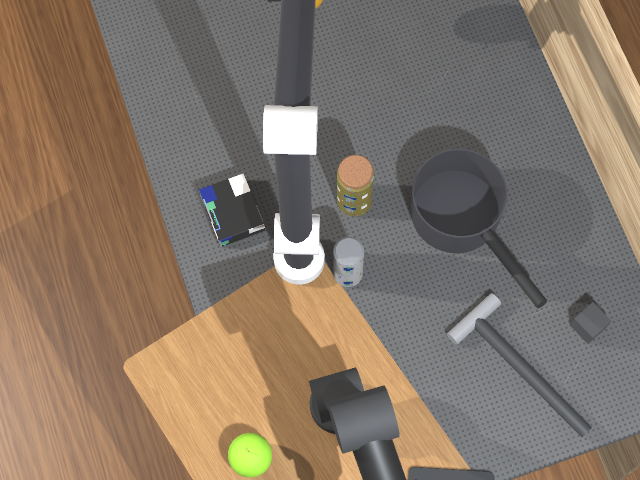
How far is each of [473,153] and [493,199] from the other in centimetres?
11.2

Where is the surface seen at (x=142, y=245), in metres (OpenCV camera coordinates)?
(-0.451, 0.014, 3.295)

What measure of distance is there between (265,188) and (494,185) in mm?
424

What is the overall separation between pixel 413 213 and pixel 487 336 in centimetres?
25.8

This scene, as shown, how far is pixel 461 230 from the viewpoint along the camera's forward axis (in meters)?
2.38

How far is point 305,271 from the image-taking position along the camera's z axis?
91.68 inches

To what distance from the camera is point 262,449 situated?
86.45 inches

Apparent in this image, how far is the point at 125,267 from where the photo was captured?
3276 millimetres

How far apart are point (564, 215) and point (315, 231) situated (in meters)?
0.50

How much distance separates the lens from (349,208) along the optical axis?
235.8 centimetres

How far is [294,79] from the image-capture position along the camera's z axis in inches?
74.99

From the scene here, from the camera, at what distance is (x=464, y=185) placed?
2413mm

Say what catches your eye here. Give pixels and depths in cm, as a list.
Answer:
- jar (355, 185): 225.8 cm
- block (590, 323): 228.0 cm

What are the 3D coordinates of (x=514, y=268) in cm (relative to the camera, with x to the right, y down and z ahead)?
(33.7, 4.9, 224.7)

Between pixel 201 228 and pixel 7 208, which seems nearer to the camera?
pixel 201 228

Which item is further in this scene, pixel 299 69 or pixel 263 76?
pixel 263 76

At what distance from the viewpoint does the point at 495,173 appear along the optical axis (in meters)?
2.35

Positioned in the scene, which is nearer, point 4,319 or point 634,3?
point 4,319
